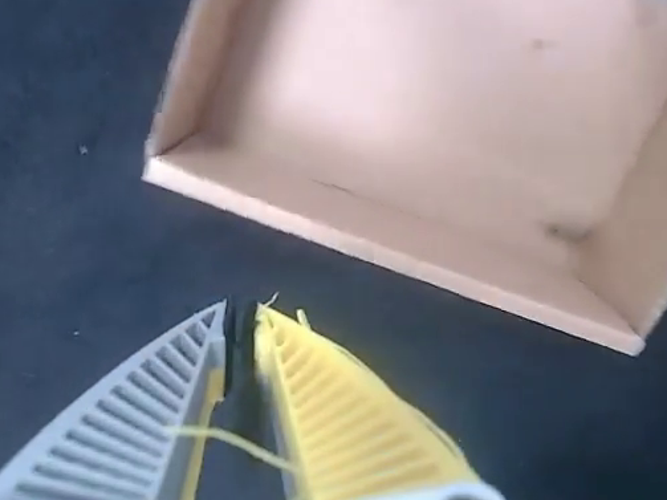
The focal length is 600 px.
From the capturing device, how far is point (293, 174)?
214 mm

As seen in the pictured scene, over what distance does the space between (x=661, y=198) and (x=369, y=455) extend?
0.506 feet

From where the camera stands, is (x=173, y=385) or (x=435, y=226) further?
(x=435, y=226)

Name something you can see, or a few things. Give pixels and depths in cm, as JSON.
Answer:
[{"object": "box", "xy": [417, 261], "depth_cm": 17.7}]

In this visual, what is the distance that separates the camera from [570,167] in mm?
218

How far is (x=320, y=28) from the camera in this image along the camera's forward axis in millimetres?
203

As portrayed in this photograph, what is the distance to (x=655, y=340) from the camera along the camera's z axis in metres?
0.239

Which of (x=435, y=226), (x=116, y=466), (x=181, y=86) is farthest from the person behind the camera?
(x=435, y=226)

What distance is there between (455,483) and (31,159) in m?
0.199

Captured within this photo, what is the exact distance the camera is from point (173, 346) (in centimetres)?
11.3

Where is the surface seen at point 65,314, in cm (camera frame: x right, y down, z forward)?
(-10.8, 2.6, 23.8)

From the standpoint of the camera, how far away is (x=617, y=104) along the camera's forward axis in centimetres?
21.2

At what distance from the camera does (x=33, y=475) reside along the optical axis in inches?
3.18

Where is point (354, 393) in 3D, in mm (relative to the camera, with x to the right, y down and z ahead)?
(4, 25, 107)

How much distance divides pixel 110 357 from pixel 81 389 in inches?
0.81

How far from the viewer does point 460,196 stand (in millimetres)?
221

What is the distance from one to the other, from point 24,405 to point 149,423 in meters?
0.193

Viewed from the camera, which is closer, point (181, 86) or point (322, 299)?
point (181, 86)
